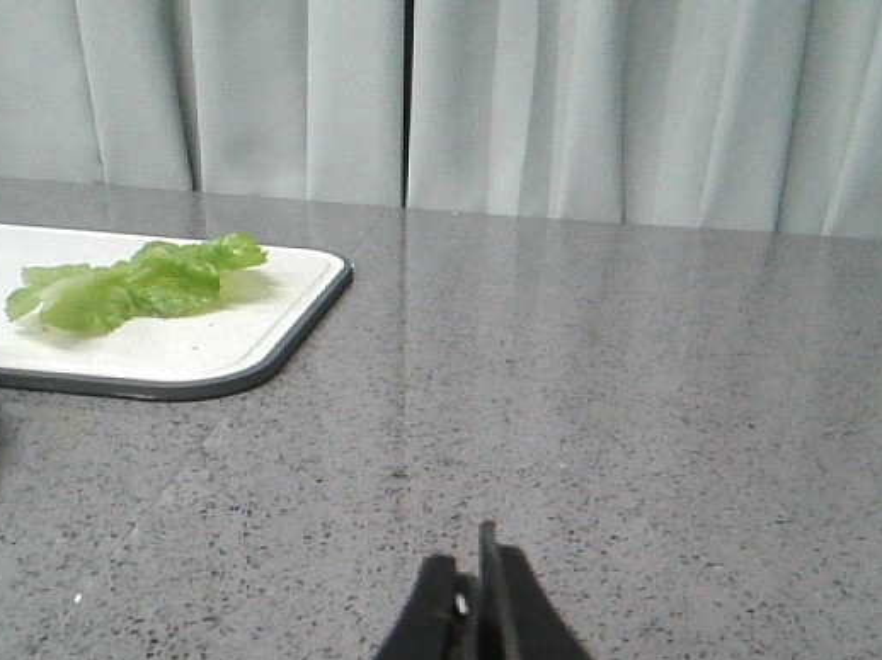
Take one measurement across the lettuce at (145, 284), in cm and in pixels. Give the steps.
Actual span ≈ 13.9 cm
Opposite edges: (7, 313), (266, 259)
Apparent span = √((266 − 7)² + (313 − 259)²) = 265 px
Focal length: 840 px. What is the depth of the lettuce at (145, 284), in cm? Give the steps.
Distance = focal length × actual span / apparent span = 840 × 13.9 / 265 = 44.1 cm
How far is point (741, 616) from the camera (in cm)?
26.1
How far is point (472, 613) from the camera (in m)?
0.10
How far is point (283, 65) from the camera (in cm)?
73.6
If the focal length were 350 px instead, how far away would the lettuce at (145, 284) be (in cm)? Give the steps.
Distance = focal length × actual span / apparent span = 350 × 13.9 / 265 = 18.4 cm
